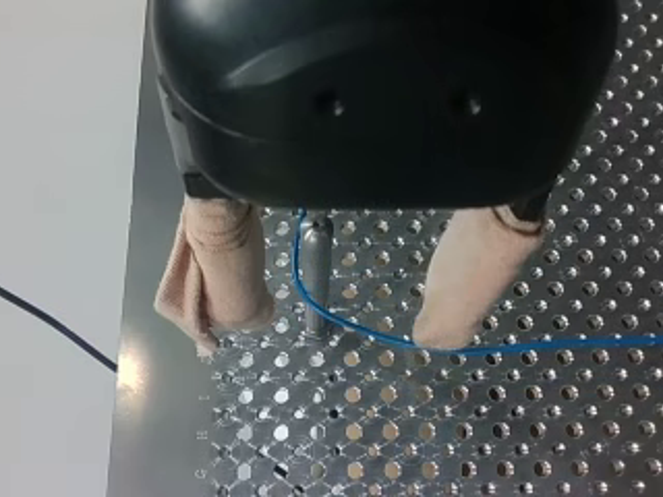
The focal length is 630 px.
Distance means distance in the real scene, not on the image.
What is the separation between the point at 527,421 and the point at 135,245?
0.246m

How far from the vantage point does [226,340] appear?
35.9 centimetres

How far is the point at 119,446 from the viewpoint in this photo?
0.336 meters

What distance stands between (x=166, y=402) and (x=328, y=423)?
90 mm

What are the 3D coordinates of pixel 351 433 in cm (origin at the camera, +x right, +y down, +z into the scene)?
(1.1, 10.2, 34.4)

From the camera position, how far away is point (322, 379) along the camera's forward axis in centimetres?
35.2

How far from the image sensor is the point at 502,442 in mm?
344

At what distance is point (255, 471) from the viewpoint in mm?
335

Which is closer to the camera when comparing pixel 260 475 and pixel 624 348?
pixel 260 475

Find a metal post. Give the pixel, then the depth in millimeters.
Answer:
[313,272], 249 millimeters

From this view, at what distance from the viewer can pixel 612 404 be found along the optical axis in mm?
352

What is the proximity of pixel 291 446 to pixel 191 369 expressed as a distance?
7.0cm

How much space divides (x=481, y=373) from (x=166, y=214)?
208mm

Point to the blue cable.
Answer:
(531,346)

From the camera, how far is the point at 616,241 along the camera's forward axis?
1.260ft

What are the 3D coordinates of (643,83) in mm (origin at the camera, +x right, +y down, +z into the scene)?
(203, -107, 421)

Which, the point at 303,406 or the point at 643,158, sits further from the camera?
the point at 643,158

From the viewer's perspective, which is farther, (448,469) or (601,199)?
(601,199)

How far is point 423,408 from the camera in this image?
1.143 feet
